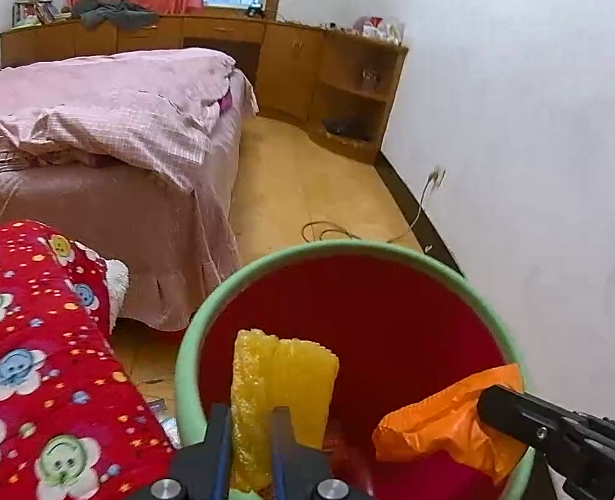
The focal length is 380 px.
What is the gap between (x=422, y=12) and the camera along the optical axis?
1.770 metres

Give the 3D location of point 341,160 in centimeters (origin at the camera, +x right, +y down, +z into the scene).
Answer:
(21.8, -56.3, 234.7)

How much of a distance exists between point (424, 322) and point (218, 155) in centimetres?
65.7

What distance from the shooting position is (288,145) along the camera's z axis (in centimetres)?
237.7

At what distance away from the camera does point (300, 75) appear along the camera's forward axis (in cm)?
261.7

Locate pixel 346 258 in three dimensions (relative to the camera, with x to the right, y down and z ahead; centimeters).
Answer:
(3.1, 0.6, 30.6)

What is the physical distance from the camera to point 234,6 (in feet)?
9.085

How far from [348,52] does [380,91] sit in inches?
13.65

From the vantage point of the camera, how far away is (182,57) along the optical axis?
1.556 meters

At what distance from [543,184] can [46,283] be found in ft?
3.751

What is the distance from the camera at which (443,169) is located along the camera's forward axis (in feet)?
5.017

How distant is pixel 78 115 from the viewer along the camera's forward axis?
0.603 meters

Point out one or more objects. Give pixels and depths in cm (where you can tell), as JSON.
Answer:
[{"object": "trash bin", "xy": [193, 355], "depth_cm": 19.5}, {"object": "pink bed", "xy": [44, 137], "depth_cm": 59.6}, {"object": "yellow foam net", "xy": [283, 389]}]

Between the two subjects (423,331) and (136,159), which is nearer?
(423,331)

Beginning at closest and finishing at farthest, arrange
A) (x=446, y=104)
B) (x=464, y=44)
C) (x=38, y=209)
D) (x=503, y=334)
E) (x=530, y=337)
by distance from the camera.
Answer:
1. (x=503, y=334)
2. (x=38, y=209)
3. (x=530, y=337)
4. (x=464, y=44)
5. (x=446, y=104)

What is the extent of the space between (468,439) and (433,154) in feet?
5.402

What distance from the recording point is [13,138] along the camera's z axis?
0.592 metres

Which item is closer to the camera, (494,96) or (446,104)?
(494,96)
